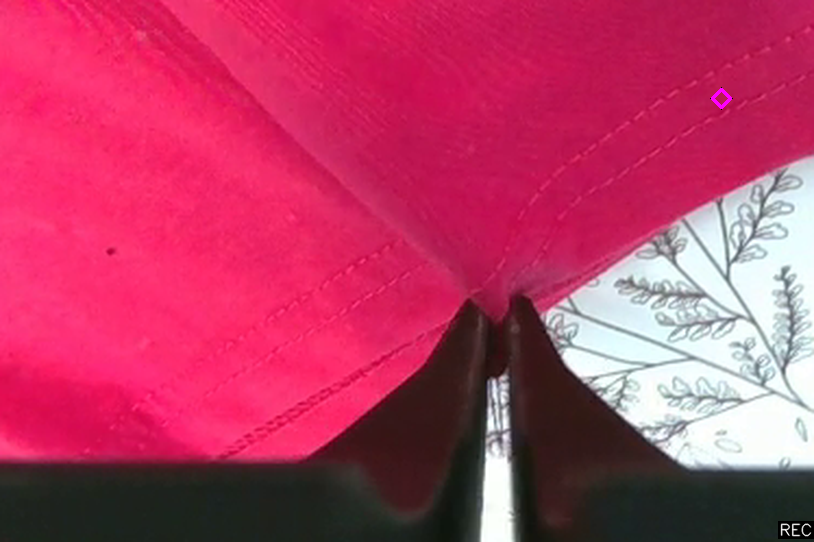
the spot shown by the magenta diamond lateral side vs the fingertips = right
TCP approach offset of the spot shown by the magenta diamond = 19 millimeters
